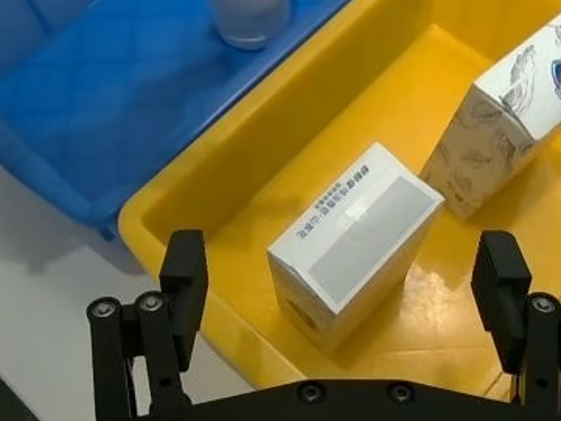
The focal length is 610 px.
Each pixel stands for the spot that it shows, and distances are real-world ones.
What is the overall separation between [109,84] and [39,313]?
0.483 feet

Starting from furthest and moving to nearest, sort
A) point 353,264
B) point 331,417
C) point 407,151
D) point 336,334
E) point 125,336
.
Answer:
point 407,151 → point 336,334 → point 353,264 → point 125,336 → point 331,417

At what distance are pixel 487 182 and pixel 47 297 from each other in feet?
0.778

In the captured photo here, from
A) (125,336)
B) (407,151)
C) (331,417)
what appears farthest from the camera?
(407,151)

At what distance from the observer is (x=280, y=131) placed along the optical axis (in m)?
0.304

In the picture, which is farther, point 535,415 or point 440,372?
point 440,372

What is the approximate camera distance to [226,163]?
0.932 feet

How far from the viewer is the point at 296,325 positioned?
291 millimetres

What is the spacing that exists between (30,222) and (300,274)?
0.215 m

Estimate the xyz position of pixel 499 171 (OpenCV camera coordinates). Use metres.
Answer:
(0.093, -0.016, 0.255)

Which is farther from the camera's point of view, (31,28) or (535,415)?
(31,28)

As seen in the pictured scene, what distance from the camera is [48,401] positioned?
313 mm

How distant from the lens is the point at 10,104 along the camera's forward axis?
392 millimetres

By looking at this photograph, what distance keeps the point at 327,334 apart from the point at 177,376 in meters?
0.108

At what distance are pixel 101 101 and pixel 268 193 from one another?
0.431ft

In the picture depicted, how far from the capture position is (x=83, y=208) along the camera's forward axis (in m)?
0.275

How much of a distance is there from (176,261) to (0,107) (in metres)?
0.276

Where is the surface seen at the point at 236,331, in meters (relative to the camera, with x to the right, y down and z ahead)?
(-0.017, 0.048, 0.240)

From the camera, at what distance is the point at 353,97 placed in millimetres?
343

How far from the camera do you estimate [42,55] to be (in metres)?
0.405

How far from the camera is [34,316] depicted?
0.333m

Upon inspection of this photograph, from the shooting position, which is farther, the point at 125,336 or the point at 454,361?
the point at 454,361

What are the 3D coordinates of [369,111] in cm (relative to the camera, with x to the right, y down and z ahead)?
(5.0, -5.6, 34.6)
